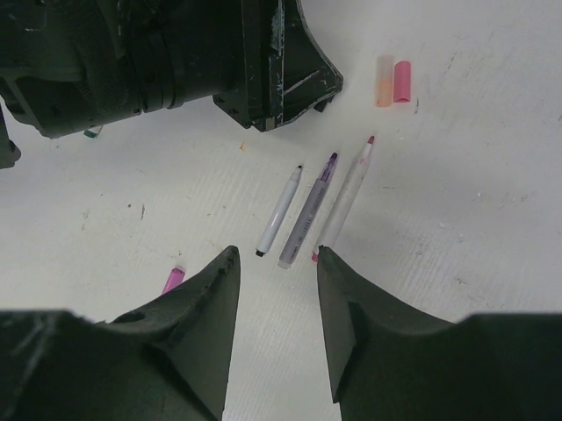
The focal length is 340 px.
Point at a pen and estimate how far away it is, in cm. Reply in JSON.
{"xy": [319, 190], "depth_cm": 28.1}
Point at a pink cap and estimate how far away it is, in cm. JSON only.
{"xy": [402, 69], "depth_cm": 26.6}
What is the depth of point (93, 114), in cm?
16.0
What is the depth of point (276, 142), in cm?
30.0
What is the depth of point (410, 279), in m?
0.271
